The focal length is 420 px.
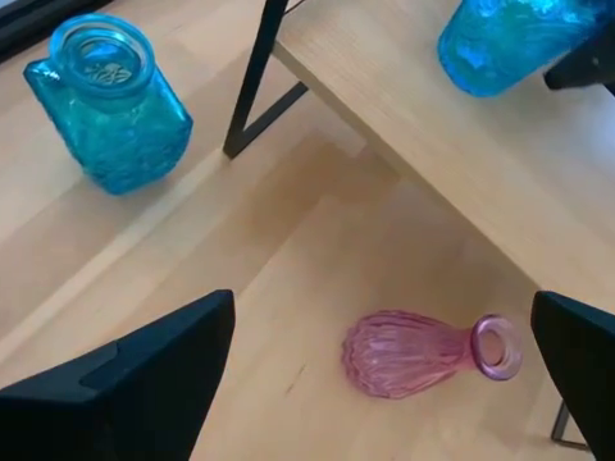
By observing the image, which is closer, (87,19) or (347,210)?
(87,19)

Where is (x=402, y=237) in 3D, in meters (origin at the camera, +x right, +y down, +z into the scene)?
(0.090, 0.007, 0.384)

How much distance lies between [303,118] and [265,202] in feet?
0.307

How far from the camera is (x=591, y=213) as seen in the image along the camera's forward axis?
262 mm

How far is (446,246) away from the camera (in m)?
0.396

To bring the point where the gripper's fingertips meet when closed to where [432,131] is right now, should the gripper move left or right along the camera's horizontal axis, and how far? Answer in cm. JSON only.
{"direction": "right", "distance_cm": 5.3}

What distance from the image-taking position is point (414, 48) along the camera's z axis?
0.252m

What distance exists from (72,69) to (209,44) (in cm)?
18.8

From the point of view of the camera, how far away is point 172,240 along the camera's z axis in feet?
1.051

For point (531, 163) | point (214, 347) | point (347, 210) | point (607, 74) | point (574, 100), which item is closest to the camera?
point (214, 347)

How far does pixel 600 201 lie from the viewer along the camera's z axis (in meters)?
0.269

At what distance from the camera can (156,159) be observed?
0.891ft

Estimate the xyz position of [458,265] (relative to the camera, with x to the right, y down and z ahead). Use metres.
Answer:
(0.147, 0.034, 0.394)

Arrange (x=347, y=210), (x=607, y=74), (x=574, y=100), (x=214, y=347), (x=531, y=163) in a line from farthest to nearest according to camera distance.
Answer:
1. (x=347, y=210)
2. (x=574, y=100)
3. (x=531, y=163)
4. (x=607, y=74)
5. (x=214, y=347)

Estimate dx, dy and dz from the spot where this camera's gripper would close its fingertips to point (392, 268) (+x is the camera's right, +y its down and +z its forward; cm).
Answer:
(5.8, 1.4, 26.3)

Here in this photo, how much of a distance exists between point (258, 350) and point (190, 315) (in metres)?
0.238

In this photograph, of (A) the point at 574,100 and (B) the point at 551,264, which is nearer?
(B) the point at 551,264

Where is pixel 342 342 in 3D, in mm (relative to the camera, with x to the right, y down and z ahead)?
(29, 91, 336)

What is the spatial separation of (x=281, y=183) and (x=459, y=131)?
0.541 ft

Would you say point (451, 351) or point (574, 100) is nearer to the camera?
point (451, 351)

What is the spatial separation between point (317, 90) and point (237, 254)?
0.154 meters

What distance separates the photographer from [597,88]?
11.99 inches

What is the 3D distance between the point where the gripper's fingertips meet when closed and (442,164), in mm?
149

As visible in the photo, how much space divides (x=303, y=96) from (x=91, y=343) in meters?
0.268

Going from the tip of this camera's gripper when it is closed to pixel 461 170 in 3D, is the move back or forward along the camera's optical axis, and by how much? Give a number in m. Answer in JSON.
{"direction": "forward", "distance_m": 0.127}

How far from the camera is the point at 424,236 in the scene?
0.391 metres

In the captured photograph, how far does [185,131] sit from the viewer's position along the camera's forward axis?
259mm
